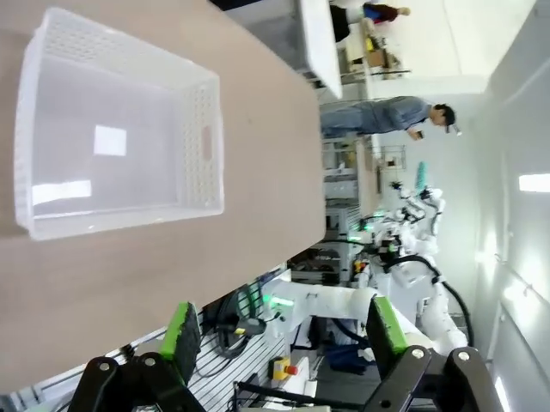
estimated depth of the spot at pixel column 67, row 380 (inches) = 15
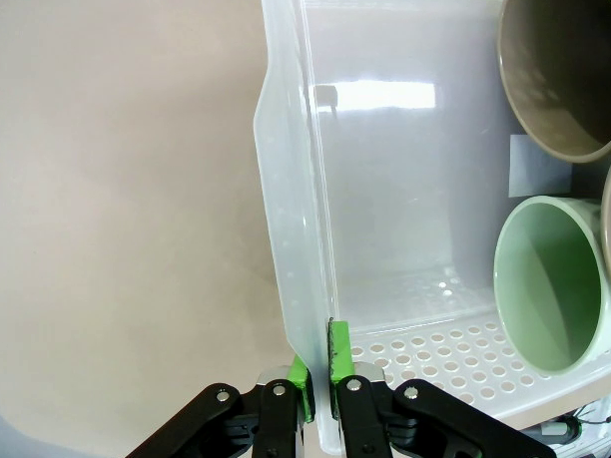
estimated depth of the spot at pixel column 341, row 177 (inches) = 8
